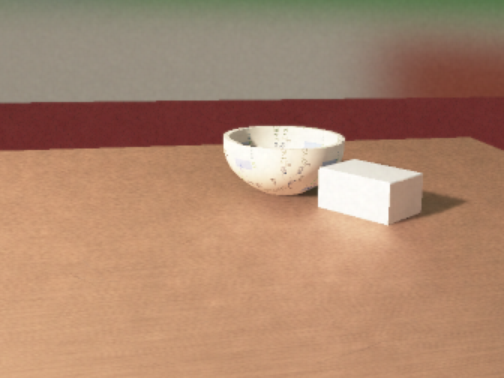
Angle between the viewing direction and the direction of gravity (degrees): 75
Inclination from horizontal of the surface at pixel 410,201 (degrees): 90
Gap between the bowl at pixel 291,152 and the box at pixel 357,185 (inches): 0.2
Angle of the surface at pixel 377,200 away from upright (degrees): 0
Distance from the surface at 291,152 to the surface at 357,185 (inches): 2.3
